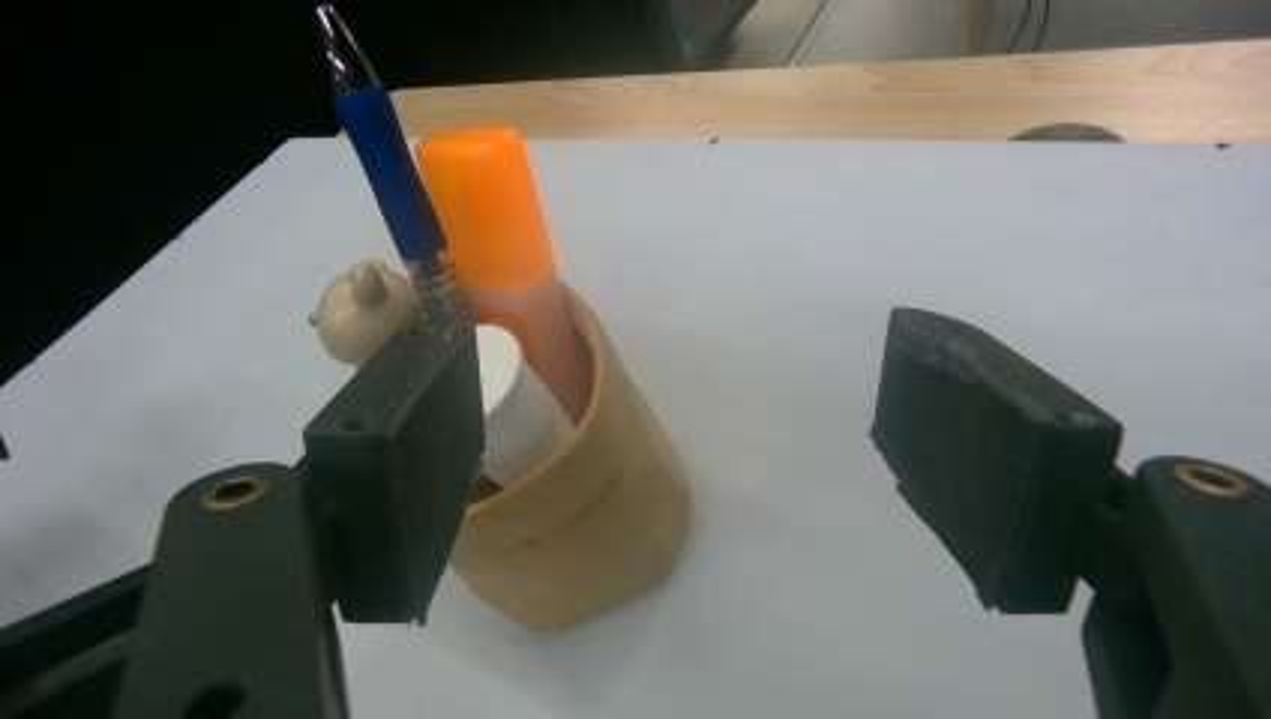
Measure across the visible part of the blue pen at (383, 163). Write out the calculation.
Physical size ≈ 1.1 cm
Edges: (366, 171), (410, 152)
Size in the image = √((410 − 366)² + (171 − 152)²) = 48 px
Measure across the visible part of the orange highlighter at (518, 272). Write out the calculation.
Physical size ≈ 2.3 cm
Edges: (466, 290), (552, 261)
Size in the image = √((552 − 466)² + (290 − 261)²) = 91 px
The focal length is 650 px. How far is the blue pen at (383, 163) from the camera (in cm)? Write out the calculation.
Depth = focal length × physical size ÷ size in the image = 650 × 1.1 ÷ 48 = 14.9 cm
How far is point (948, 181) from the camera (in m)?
0.26
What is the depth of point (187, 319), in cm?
40.1
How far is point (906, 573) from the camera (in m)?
0.17
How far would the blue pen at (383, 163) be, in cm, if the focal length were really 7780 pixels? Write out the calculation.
Depth = focal length × physical size ÷ size in the image = 7780 × 1.1 ÷ 48 = 178.3 cm
